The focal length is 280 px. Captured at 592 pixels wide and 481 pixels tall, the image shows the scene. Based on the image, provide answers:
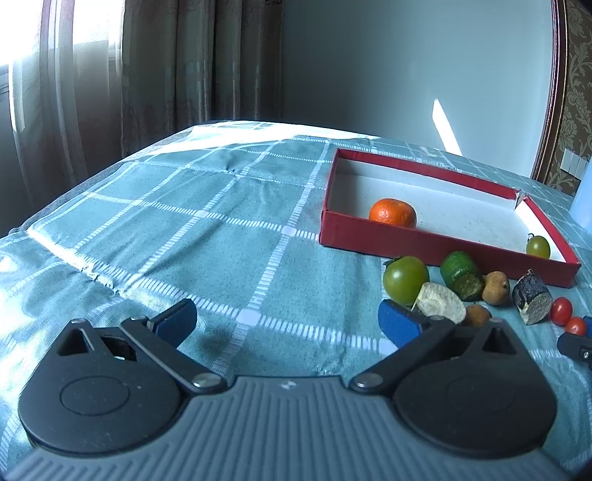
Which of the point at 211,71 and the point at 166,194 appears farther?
the point at 211,71

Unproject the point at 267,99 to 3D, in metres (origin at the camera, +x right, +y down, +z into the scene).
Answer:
(-0.100, -0.642, 1.206)

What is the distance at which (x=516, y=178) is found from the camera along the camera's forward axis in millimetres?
521

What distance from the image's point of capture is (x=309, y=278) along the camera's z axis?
0.661 ft

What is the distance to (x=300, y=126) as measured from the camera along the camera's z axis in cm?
61.6

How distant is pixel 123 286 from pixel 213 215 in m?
0.117

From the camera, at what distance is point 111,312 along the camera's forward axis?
0.479 feet

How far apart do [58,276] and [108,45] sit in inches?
29.22

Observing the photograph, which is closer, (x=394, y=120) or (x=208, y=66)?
(x=208, y=66)

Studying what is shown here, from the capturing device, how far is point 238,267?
20.6cm

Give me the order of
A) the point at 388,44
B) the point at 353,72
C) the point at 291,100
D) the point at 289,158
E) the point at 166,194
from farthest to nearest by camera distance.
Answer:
the point at 291,100
the point at 353,72
the point at 388,44
the point at 289,158
the point at 166,194

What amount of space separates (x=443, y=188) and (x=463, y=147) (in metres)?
0.849

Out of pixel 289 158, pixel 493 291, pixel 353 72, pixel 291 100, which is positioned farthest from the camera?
pixel 291 100

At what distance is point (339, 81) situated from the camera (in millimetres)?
1087

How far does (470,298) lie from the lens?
18.4 centimetres

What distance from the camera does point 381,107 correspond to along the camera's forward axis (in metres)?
1.058

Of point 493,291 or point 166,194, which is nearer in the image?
point 493,291

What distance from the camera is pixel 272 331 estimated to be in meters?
0.158

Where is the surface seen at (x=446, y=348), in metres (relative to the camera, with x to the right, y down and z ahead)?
(0.056, 0.040, 0.080)

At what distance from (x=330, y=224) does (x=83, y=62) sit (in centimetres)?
81.0

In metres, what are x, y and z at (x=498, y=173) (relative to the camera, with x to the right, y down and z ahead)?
(0.517, -0.150, 0.523)

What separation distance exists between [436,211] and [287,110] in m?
1.140

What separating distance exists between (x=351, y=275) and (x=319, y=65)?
3.924 ft
